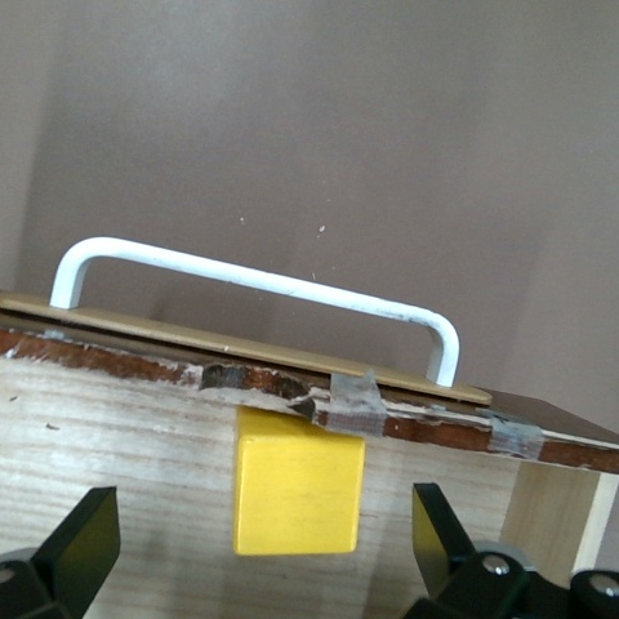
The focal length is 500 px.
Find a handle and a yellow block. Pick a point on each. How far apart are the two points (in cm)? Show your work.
Handle: at (67, 286), depth ≈ 18.9 cm
Yellow block: at (299, 471), depth ≈ 18.8 cm
Offset in the image plane ≈ 11.2 cm
Depth offset = 18.9 - 18.8 = 0.1 cm
Total distance = √(offset in the image plane² + depth offset²) = √(11.2² + 0.1²) = 11.2 cm
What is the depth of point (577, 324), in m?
0.38
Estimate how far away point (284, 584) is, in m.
0.25
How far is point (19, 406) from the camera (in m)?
0.22
